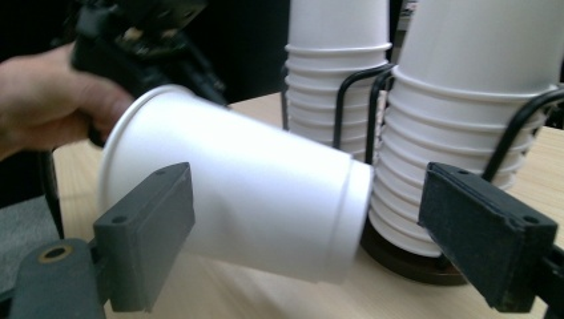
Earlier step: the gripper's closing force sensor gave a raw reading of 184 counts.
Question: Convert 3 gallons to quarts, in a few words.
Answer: 12 quarts

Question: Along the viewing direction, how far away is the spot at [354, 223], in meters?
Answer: 0.115

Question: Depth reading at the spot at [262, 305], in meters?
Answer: 0.188

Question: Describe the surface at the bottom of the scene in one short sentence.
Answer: It is a light, wood-grained tabletop.

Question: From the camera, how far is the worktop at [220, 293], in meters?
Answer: 0.198

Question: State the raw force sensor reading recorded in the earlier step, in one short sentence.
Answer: The raw force sensor reading was 184 counts.

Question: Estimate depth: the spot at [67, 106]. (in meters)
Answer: 0.163

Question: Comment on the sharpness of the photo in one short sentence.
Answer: The image is somewhat soft and blurry, especially around the hand at the left.

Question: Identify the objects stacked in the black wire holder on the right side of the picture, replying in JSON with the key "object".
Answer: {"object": "white cups"}

